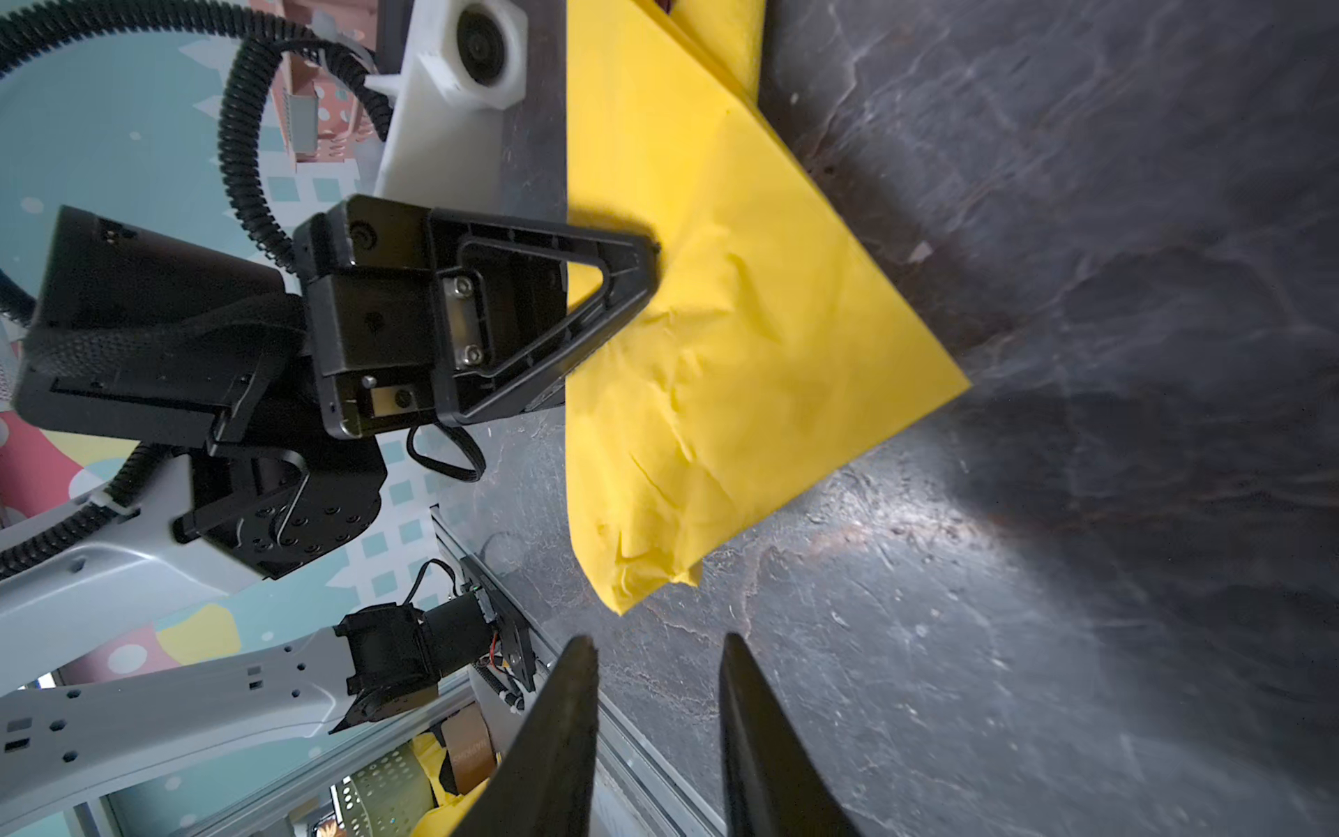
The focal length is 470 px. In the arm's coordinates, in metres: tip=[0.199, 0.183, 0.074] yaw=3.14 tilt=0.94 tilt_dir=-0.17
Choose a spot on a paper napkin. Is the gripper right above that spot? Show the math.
Paper napkin: at (724, 363)
Where the gripper would land: (835, 545)
Offset right in the image ≈ -0.015 m
Offset up in the image ≈ 0.051 m
Image right, in the arm's axes = (cos(yaw), sin(yaw)) = (cos(3.14), sin(3.14)) = (-1.000, 0.002)
Image up, in the arm's axes = (-sin(yaw), cos(yaw)) = (-0.002, -1.000)
Move = offset right × image right + offset up × image up = -0.015 × (-1.000, 0.002) + 0.051 × (-0.002, -1.000) = (0.015, -0.051) m
New position = tip + move = (0.199, 0.183) + (0.015, -0.051) = (0.214, 0.132) m
Length of the move = √(0.015² + (-0.051)²) = 0.053 m
Lined up (within 0.02 m)? 0.053 ≥ 0.02, so no
